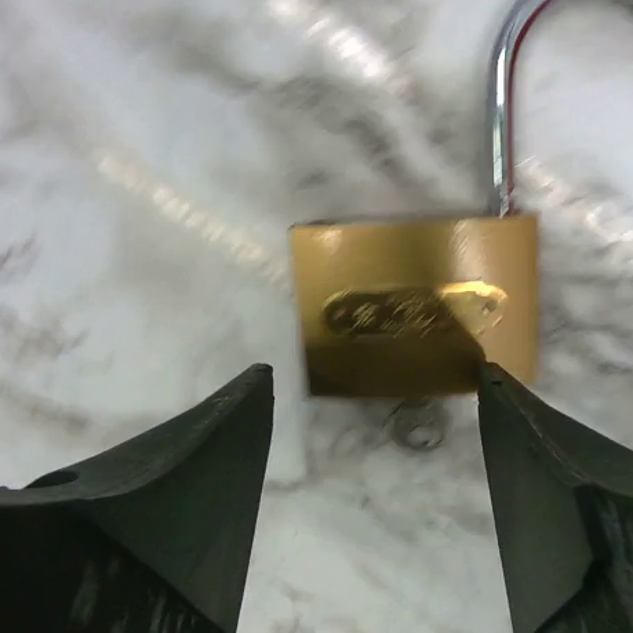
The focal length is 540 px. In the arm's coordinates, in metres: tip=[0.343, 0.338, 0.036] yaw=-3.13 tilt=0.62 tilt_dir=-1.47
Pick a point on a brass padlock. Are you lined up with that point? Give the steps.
Brass padlock: pixel (410, 302)
Spot straight below the gripper: (374, 376)
Gap right in the picture ≈ 0.010 m
Gap up in the picture ≈ 0.022 m
Picture right, in the arm's axes = (cos(yaw), sin(yaw)) = (cos(-3.13), sin(-3.13)) = (-1.000, -0.012)
Picture up, in the arm's axes = (-sin(yaw), cos(yaw)) = (0.012, -1.000)
Move = gap right × picture right + gap up × picture up = 0.010 × (-1.000, -0.012) + 0.022 × (0.012, -1.000) = (-0.010, -0.022) m
New position = tip + move = (0.343, 0.338) + (-0.010, -0.022) = (0.333, 0.316) m
Length of the move = √((-0.010)² + (-0.022)²) = 0.024 m
Lined up (within 0.02 m)? 0.024 ≥ 0.02, so no
